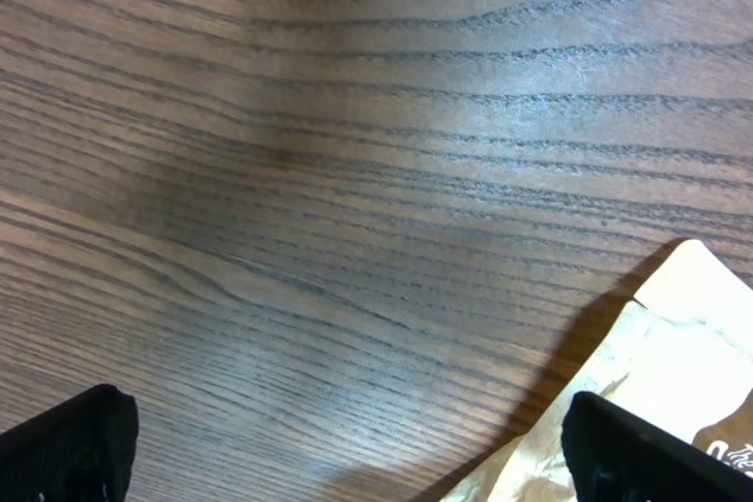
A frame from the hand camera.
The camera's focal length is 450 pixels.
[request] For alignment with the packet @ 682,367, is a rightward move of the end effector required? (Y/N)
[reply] Y
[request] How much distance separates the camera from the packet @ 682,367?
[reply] 15.5cm
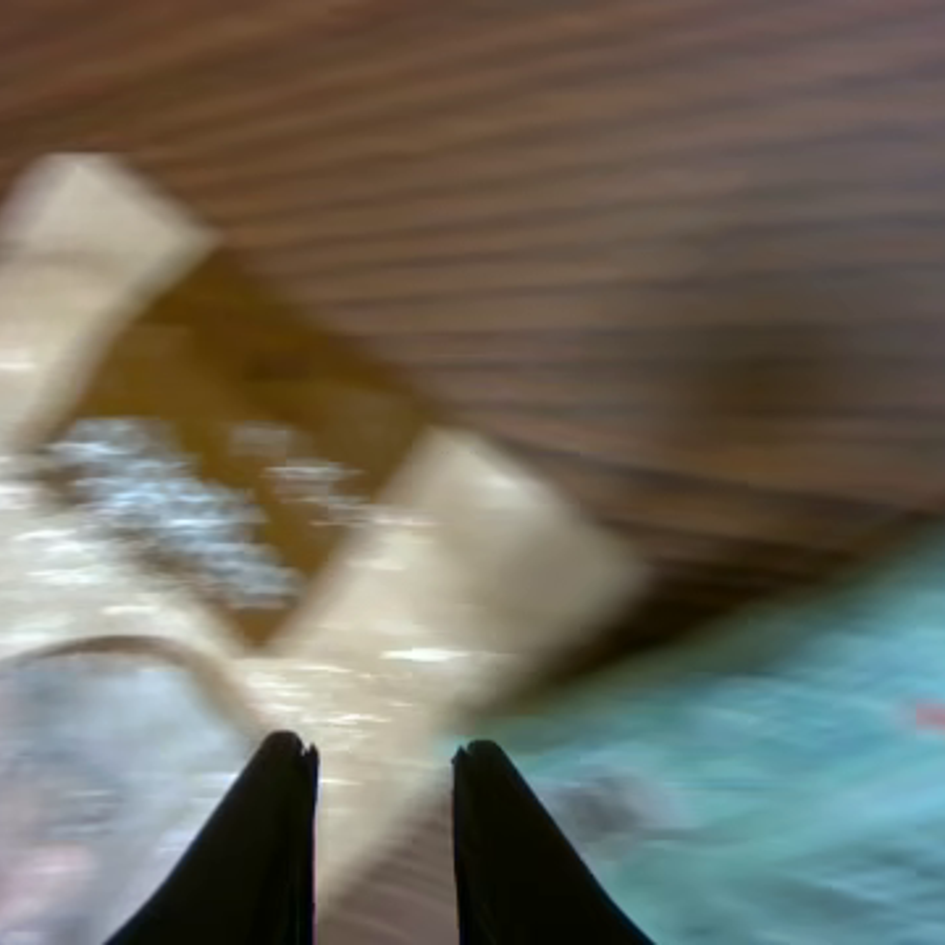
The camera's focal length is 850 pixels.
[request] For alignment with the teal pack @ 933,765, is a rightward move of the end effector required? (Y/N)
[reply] Y
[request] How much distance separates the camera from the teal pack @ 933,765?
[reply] 14.4cm
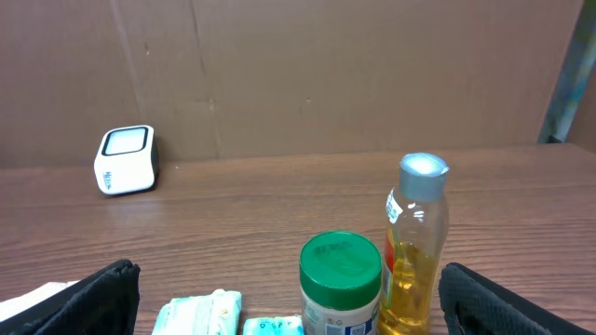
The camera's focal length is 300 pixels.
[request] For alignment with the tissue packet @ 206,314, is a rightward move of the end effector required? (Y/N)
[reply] N
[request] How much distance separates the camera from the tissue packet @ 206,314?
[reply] 25.8cm
